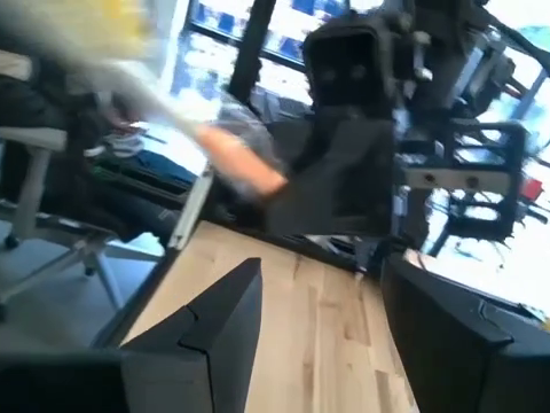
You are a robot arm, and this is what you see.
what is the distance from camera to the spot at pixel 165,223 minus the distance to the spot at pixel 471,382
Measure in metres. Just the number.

1.119

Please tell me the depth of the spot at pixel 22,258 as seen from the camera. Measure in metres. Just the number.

1.503

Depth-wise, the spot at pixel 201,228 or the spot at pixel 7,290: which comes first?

spot at pixel 201,228

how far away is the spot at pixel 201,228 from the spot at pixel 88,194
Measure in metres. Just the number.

0.664

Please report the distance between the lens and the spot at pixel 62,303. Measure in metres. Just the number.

1.382

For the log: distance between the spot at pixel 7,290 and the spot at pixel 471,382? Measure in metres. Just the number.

1.570

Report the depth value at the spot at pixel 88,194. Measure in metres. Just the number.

1.145

